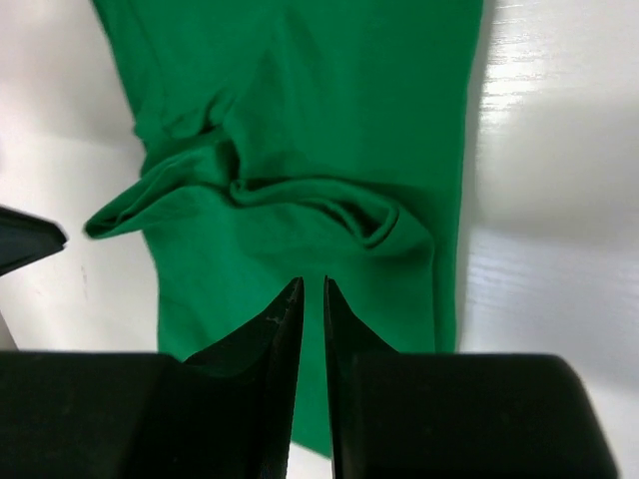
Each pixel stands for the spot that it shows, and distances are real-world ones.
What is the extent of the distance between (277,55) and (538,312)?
0.495 ft

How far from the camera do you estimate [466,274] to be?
6.54 inches

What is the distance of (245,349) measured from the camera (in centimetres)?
8.2

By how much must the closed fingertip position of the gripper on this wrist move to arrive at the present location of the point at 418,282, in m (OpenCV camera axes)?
(0.042, 0.000, 0.010)

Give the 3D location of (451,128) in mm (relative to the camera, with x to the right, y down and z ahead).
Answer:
(44, -39, 140)

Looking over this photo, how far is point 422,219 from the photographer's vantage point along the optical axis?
0.503 ft

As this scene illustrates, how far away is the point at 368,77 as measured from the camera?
0.482 feet

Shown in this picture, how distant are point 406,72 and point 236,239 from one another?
0.356 feet

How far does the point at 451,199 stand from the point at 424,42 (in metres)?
0.056

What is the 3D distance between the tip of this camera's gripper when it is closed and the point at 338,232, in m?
0.026

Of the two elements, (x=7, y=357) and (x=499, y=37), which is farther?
(x=499, y=37)

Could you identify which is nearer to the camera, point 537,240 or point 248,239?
point 537,240

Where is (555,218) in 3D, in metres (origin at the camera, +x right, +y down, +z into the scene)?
(0.082, -0.007, 0.140)

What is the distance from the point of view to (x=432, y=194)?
0.149 m

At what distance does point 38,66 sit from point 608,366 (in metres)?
0.386

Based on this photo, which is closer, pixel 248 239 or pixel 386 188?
pixel 386 188

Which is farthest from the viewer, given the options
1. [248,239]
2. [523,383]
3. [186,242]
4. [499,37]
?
[186,242]

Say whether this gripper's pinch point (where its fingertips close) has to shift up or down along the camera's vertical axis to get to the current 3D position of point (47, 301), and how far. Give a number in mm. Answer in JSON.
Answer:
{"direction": "down", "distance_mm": 58}

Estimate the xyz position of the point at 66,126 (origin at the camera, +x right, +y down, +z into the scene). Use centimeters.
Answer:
(-19.6, -8.3, 29.0)

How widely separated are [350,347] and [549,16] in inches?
4.63

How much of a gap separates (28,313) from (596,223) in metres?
0.631

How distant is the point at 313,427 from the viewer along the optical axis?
0.736 ft

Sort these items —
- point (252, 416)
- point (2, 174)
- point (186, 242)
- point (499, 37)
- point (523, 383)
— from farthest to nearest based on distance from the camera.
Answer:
point (2, 174) > point (186, 242) > point (499, 37) > point (252, 416) > point (523, 383)

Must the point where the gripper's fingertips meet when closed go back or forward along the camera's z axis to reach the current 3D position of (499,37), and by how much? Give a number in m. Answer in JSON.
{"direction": "back", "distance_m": 0.020}

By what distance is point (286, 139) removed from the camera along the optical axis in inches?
6.97

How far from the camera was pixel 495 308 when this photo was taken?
0.541 ft

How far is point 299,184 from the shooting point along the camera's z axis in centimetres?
17.1
